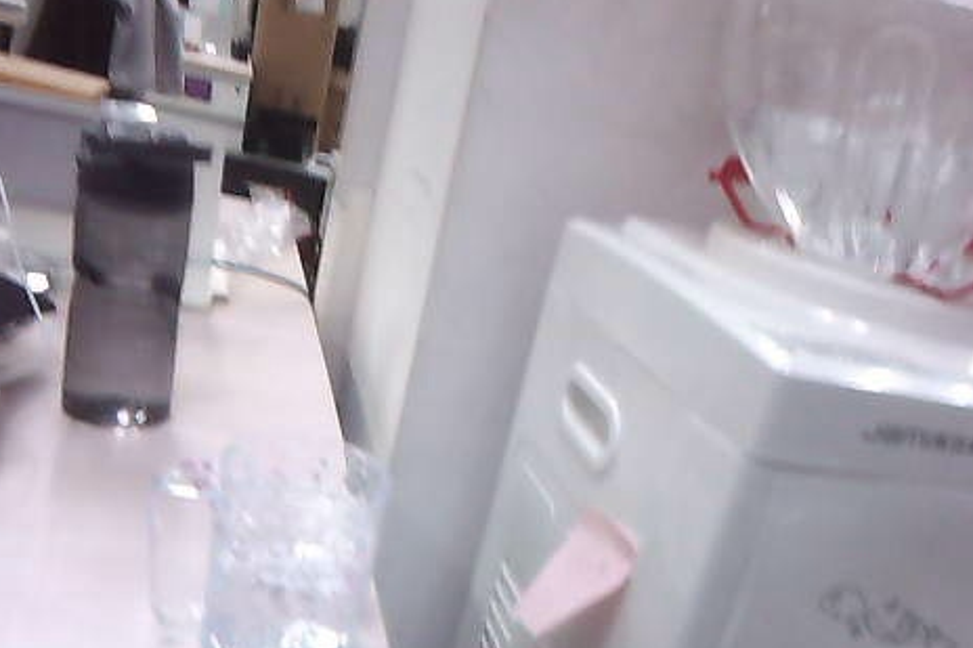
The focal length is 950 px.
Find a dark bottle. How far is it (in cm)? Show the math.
Pixel: (137, 166)
Endpoints: (103, 421), (147, 123)
Size in pixels = √((147 − 103)² + (421 − 123)²) = 301 px
Physical size ≈ 19.7 cm
Distance from the camera = focal length × physical size / size in pixels = 950 × 19.7 / 301 = 62.2 cm
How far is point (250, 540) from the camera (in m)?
0.42
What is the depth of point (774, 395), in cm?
38.1
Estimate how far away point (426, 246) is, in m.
0.66
